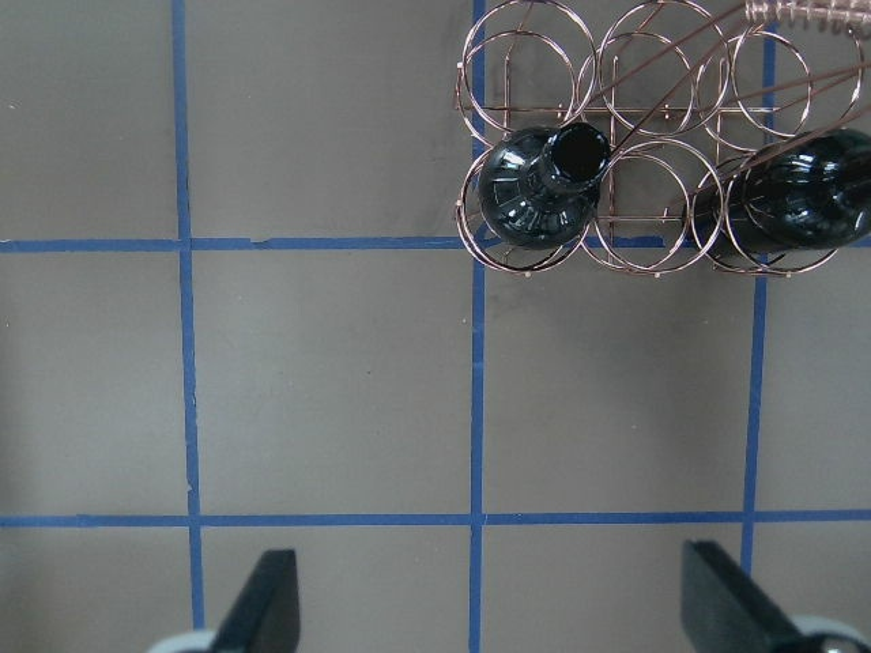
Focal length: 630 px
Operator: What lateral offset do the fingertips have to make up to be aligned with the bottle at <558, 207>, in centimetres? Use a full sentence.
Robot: With respect to the gripper tips, the lateral displacement of the bottle at <558, 207> is 5.4 centimetres to the right.
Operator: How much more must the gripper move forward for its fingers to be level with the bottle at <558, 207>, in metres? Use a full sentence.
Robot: The forward offset of the bottle at <558, 207> from the gripper's fingertips along the gripper's pointing direction is 0.200 metres.
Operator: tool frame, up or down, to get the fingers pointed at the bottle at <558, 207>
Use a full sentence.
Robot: In the tool frame, pointing straight at the bottle at <558, 207> requires the gripper to move up.
